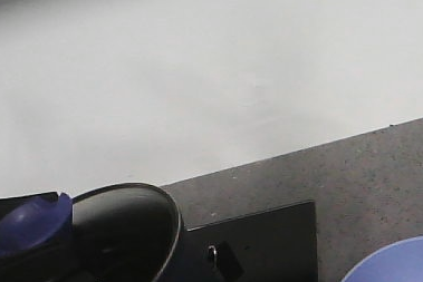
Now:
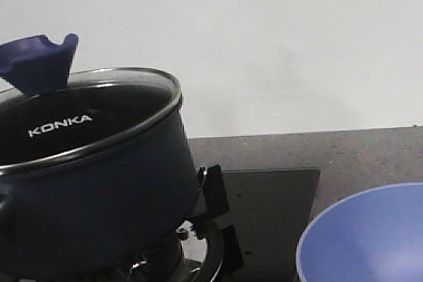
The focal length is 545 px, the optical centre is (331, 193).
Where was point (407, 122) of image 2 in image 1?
[383, 122]
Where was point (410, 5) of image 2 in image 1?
[363, 22]
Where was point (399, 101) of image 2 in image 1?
[371, 108]
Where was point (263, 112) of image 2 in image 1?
[244, 144]
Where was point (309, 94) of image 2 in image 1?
[284, 120]
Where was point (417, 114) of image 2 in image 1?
[391, 115]
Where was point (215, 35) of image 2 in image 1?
[180, 88]
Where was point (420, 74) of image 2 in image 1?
[386, 80]
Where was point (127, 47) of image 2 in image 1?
[97, 117]
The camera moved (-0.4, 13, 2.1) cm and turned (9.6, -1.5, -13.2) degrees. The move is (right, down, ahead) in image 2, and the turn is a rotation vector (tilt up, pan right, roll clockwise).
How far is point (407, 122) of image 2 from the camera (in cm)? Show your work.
Same point in image 1: (383, 122)
Lens distortion: small
With the camera's turn undone = (383, 122) rotated by (-9.6, 1.5, 13.2) degrees = (401, 228)
Shift in y = 228 - 122 = 106 px
Pixels from centre = 228 - 193 = 35 px
Depth = (focal length * move down - pixels from centre * move ahead) / shift = (545 * 13 - 35 * 2.1) / 106 = (7085 - 73.5) / 106 = 7011.5 / 106 = 66.1 cm
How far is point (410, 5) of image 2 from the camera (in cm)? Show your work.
Same point in image 1: (363, 22)
Lens distortion: small
With the camera's turn undone = (363, 22) rotated by (-9.6, 1.5, 13.2) degrees = (403, 130)
Shift in y = 130 - 5 = 125 px
Pixels from centre = 130 - 193 = -63 px
Depth = (focal length * move down - pixels from centre * move ahead) / shift = (545 * 13 - (-63) * 2.1) / 125 = (7085 - (-132.3)) / 125 = 7217.3 / 125 = 57.7 cm
